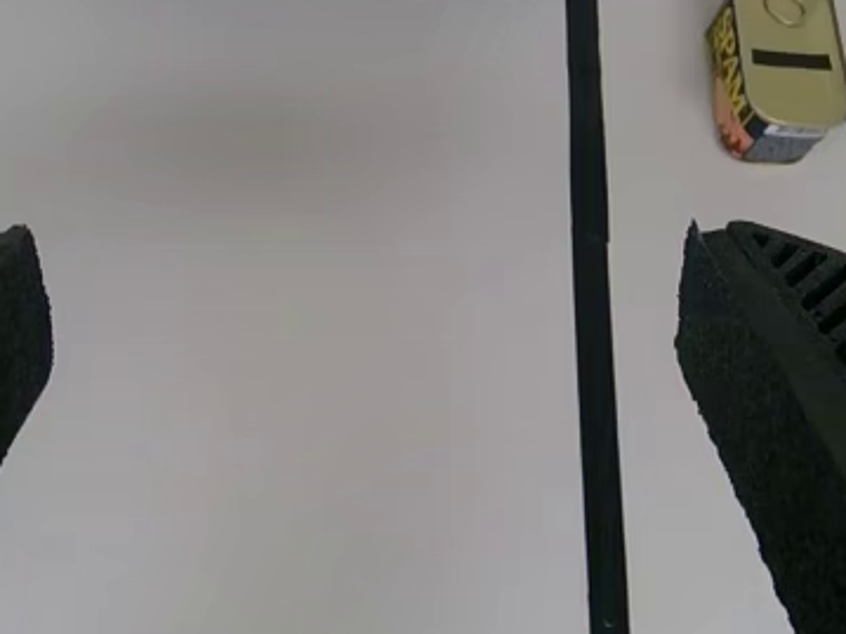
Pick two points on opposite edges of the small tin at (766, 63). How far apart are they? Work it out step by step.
Physical size ≈ 6.3 cm
Opposite edges: (715, 68), (842, 57)
Apparent size = sqrt((842 - 715)^2 + (68 - 57)^2) = 127 px
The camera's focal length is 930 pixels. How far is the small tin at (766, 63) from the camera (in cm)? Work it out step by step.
Distance from the camera = focal length * physical size / apparent size = 930 * 6.3 / 127 = 46.1 cm
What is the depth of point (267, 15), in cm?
51.5
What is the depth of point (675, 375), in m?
0.445
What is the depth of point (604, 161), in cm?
49.2
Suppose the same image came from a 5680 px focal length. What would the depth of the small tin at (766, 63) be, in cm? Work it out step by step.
Distance from the camera = focal length * physical size / apparent size = 5680 * 6.3 / 127 = 281.8 cm
